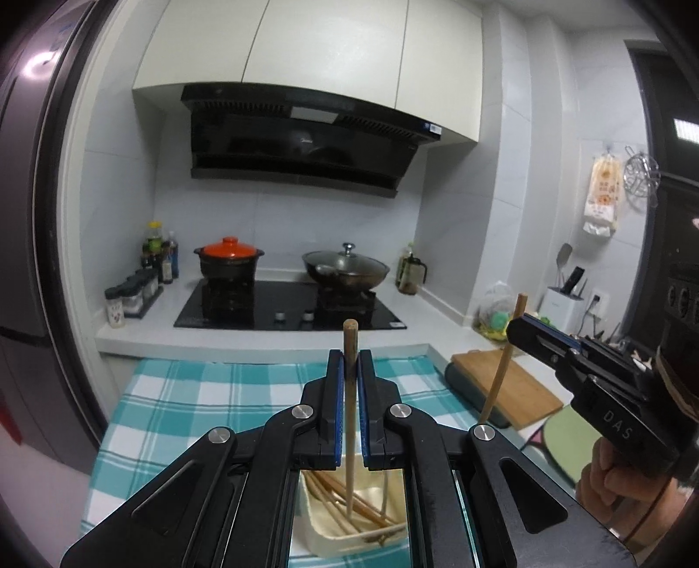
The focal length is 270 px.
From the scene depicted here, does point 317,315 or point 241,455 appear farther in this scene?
point 317,315

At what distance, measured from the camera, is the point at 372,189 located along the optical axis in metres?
1.120

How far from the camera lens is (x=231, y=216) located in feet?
3.449

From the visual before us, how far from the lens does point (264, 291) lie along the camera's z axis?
3.334 feet

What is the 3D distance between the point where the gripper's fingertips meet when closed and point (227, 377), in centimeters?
58.1

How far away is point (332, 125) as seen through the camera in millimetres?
846

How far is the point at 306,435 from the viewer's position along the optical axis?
0.224ft

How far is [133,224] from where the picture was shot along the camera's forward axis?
2.390ft

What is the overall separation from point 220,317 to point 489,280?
95.8cm

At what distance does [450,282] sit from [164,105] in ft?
4.483

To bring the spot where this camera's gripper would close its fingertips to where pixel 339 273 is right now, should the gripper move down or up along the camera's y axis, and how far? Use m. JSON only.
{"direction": "up", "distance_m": 0.083}

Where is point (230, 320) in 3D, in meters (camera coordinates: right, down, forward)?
(-0.352, 0.093, 0.753)

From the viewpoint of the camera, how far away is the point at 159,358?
0.581 metres

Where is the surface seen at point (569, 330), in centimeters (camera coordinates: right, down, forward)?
(79.2, 14.6, 71.6)

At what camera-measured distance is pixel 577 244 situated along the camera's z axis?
77.1cm

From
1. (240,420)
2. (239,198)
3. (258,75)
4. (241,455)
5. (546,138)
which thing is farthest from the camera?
(239,198)

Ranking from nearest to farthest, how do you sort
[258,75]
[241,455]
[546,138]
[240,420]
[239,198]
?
[241,455]
[240,420]
[258,75]
[546,138]
[239,198]

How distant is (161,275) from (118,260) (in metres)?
0.261

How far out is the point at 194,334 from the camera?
655 millimetres

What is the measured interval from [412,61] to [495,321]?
0.977m

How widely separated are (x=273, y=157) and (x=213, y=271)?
474mm

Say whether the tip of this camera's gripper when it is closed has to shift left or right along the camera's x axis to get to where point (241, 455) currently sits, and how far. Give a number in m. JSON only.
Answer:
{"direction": "left", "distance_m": 0.028}

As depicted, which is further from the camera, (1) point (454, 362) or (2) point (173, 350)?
(1) point (454, 362)

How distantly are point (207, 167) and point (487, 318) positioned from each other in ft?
3.952

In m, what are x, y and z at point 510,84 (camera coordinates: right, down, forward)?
(0.639, -0.799, 0.677)

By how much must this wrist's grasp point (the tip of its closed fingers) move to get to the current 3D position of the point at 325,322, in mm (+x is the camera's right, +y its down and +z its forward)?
(-70, 71, 723)

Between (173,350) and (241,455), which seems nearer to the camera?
(241,455)
